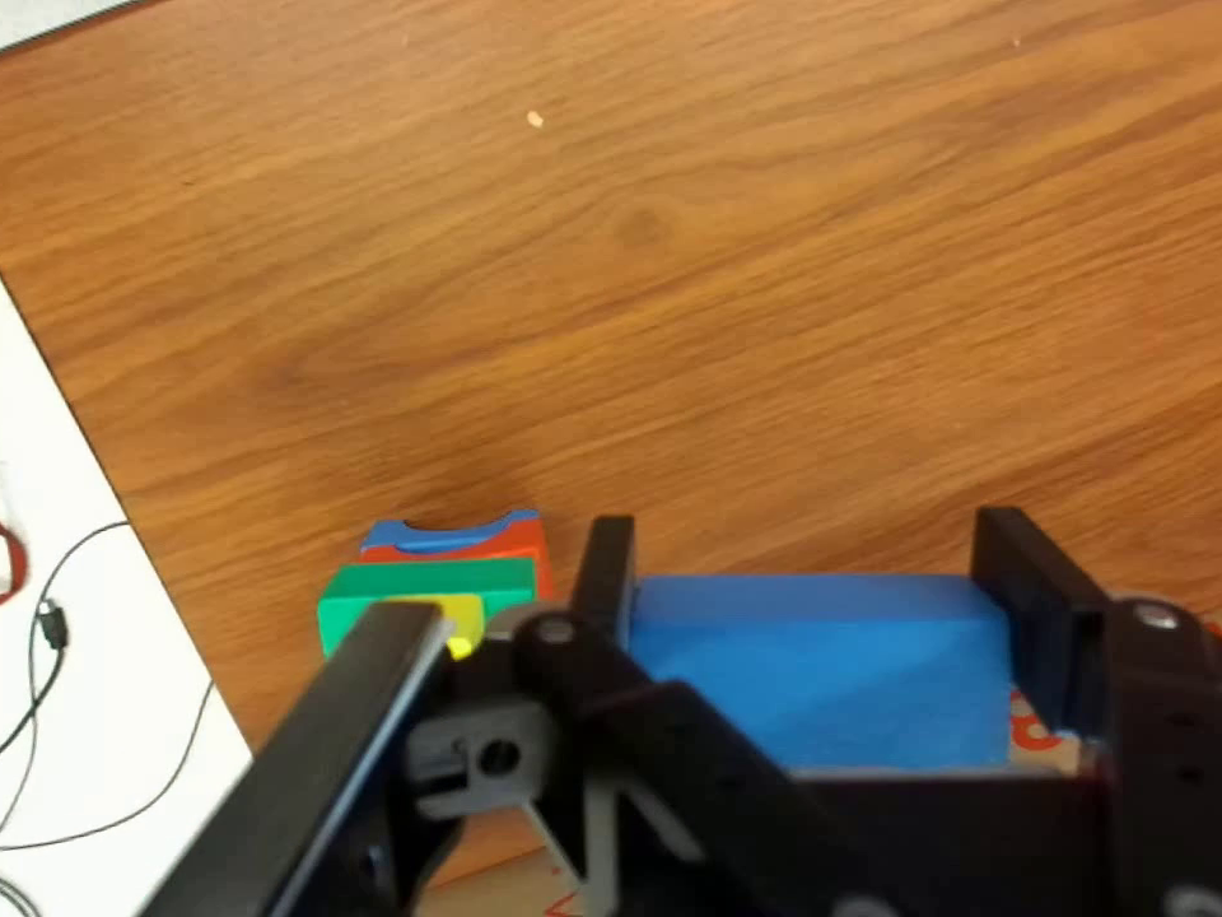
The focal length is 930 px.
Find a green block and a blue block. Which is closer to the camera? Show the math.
Green block: pixel (493, 577), depth: about 27.1 cm
Blue block: pixel (849, 666), depth: about 14.1 cm
Comparison: 14.1 < 27.1
Closer to the camera: blue block
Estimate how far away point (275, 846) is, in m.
0.079
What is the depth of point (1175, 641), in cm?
11.0
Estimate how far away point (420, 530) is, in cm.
34.8
